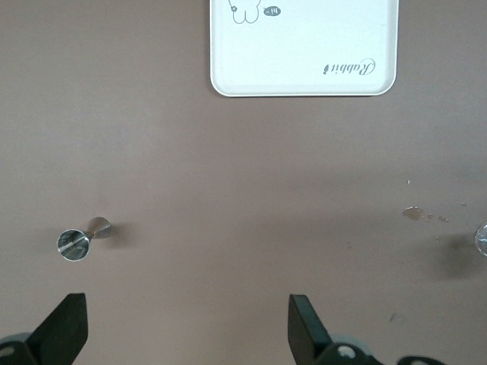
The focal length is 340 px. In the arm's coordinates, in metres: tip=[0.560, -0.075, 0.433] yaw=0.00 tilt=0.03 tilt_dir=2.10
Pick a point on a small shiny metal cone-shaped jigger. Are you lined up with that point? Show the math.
Small shiny metal cone-shaped jigger: pixel (73, 244)
Spot straight below the gripper: (207, 205)
Offset right in the image ≈ -0.195 m
Offset up in the image ≈ -0.041 m
Image right, in the arm's axes = (cos(yaw), sin(yaw)) = (cos(0.00), sin(0.00)) = (1.000, 0.000)
Image up, in the arm's axes = (-sin(yaw), cos(yaw)) = (0.000, 1.000)
Move = offset right * image right + offset up * image up = -0.195 * (1.000, 0.000) + (-0.041) * (0.000, 1.000) = (-0.195, -0.041) m
Target = tip + move = (0.560, -0.075) + (-0.195, -0.041) = (0.365, -0.116) m
Length of the move = sqrt((-0.195)^2 + (-0.041)^2) = 0.199 m
Lined up (within 0.02 m)? 0.199 >= 0.02, so no
